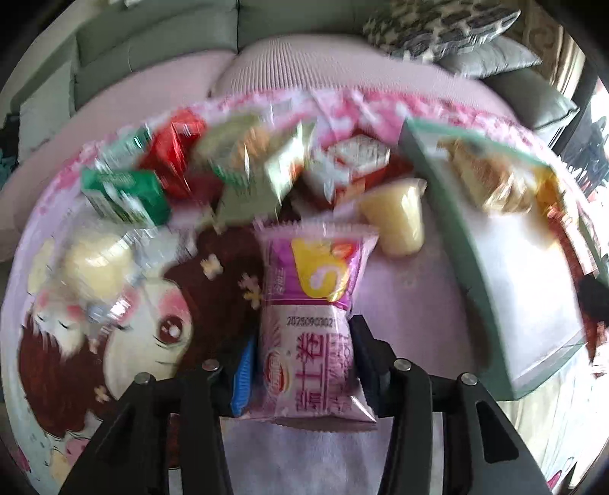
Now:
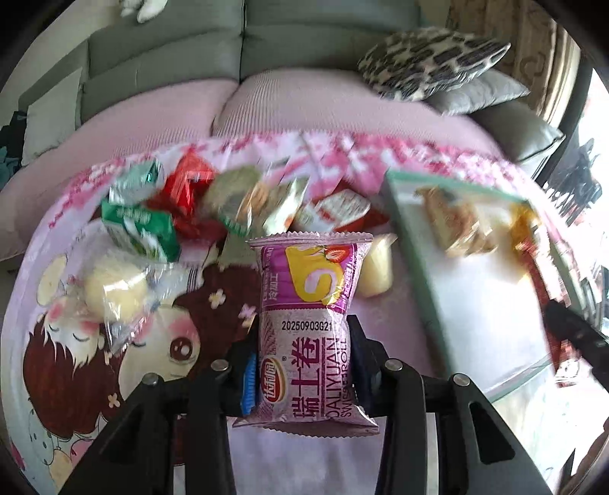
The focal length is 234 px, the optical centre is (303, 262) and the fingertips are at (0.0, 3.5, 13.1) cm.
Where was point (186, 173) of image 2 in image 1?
[173, 126]
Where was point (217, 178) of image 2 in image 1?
[210, 129]
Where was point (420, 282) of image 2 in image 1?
[457, 239]
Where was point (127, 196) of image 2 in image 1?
[113, 164]
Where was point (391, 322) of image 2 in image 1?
[423, 290]
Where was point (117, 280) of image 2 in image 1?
[93, 253]
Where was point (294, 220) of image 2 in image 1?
[304, 168]
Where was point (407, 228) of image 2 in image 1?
[436, 176]
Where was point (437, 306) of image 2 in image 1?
[482, 267]
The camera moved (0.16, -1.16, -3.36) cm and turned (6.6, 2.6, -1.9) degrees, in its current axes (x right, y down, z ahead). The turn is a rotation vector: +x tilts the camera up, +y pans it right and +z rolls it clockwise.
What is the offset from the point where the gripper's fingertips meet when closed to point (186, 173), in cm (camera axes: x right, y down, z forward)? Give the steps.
In image 1: (173, 126)
Lens distortion: too large to triangulate
Depth by eye ≈ 17.0 cm
Right of the camera ≈ -9.9 cm
Down from the camera ≈ -7.5 cm
Offset = (right, down, depth) - fingertips = (-9.9, -7.5, 17.0) - (0.0, 3.5, 13.1) = (-9.9, -11.0, 3.9) cm
Would closing now pinch that exact spot? no
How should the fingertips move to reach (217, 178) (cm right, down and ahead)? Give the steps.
In image 1: (210, 129)
Lens distortion: too large to triangulate
Depth by eye ≈ 18.0 cm
Right of the camera ≈ -7.3 cm
Down from the camera ≈ -7.1 cm
Offset = (right, down, depth) - fingertips = (-7.3, -7.1, 18.0) - (0.0, 3.5, 13.1) = (-7.3, -10.6, 4.9) cm
Would closing now pinch that exact spot? no
